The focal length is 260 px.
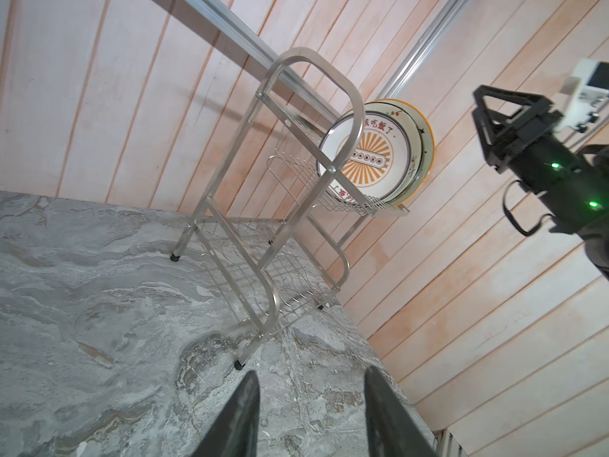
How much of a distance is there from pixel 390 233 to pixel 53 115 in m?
0.76

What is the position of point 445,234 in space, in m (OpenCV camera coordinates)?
(0.389, 0.016, 0.691)

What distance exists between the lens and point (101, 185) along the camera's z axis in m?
0.49

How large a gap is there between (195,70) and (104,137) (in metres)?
0.18

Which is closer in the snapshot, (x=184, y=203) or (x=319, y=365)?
(x=319, y=365)

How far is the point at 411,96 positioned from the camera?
0.76 meters

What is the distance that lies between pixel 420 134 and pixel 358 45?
0.30m

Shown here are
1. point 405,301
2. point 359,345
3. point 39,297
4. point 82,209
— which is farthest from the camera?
point 405,301

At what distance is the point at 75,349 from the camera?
31.1 centimetres

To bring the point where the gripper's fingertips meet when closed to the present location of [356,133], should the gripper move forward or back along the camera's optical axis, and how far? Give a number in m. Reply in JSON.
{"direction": "forward", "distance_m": 0.212}

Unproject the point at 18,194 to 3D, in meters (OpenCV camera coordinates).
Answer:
(-0.437, -0.049, 0.407)

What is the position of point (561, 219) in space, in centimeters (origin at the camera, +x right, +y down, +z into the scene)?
(33.3, -1.1, 32.0)

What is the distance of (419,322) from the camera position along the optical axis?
712 millimetres

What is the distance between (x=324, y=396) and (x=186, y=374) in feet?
0.87

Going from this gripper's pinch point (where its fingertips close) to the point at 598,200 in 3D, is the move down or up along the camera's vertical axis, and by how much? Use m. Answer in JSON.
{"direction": "up", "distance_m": 0.085}

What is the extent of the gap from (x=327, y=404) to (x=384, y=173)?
425 millimetres

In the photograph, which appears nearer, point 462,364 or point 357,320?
point 462,364

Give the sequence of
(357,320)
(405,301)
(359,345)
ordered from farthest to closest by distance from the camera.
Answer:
(357,320)
(405,301)
(359,345)

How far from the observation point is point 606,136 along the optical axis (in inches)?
20.99

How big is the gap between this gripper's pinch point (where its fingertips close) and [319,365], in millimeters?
494

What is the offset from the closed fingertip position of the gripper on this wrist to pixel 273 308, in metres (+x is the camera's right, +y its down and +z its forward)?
(-0.047, 0.056, 0.281)

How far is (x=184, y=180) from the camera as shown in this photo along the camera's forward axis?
583 mm

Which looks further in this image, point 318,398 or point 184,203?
point 184,203

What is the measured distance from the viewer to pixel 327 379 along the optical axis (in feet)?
1.72

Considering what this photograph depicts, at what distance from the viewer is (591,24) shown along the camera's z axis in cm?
55.7

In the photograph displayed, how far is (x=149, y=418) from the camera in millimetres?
305

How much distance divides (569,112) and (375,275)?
55.7 cm
